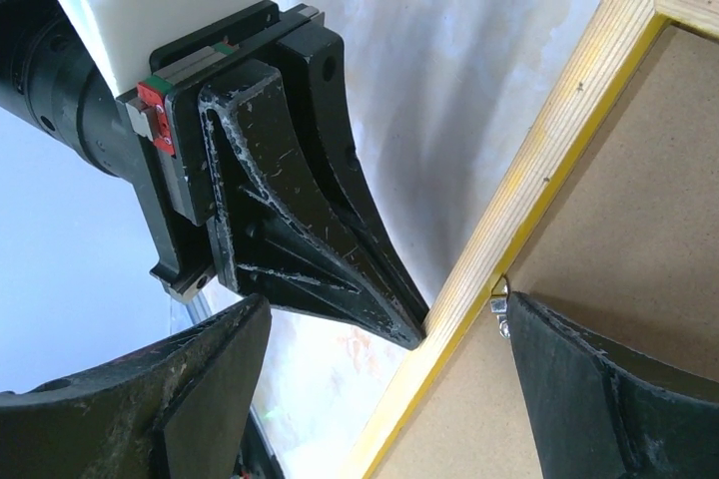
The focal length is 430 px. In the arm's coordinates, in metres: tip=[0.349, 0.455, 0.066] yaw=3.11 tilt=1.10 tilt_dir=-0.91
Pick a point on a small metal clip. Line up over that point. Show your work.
Small metal clip: at (498, 301)
Spot straight below the gripper: (475, 285)
Offset right in the picture ~ 0.019 m
Offset up in the picture ~ -0.001 m
Picture right, in the arm's axes = (cos(yaw), sin(yaw)) = (cos(3.11), sin(3.11)) = (-1.000, 0.032)
Picture up, in the arm's axes = (-sin(yaw), cos(yaw)) = (-0.032, -1.000)
Move = offset right * picture right + offset up * picture up = 0.019 * (-1.000, 0.032) + (-0.001) * (-0.032, -1.000) = (-0.019, 0.002) m
Goal = tip + move = (0.349, 0.455) + (-0.019, 0.002) = (0.330, 0.457) m
Distance to move = sqrt((-0.019)**2 + 0.002**2) = 0.019 m
Lined up before the move (within 0.02 m)? 0.019 < 0.02, so yes
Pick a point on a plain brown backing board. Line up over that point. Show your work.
Plain brown backing board: at (672, 253)
Spot straight below the gripper: (475, 285)
Offset right in the picture ~ 0.072 m
Offset up in the picture ~ 0.022 m
Picture right, in the arm's axes = (cos(yaw), sin(yaw)) = (cos(3.11), sin(3.11)) = (-1.000, 0.032)
Picture up, in the arm's axes = (-sin(yaw), cos(yaw)) = (-0.032, -1.000)
Move = offset right * picture right + offset up * picture up = 0.072 * (-1.000, 0.032) + 0.022 * (-0.032, -1.000) = (-0.073, -0.020) m
Goal = tip + move = (0.349, 0.455) + (-0.073, -0.020) = (0.276, 0.435) m
Distance to move = sqrt((-0.073)**2 + (-0.020)**2) = 0.076 m
Lined up before the move (within 0.02 m)? 0.076 >= 0.02, so no
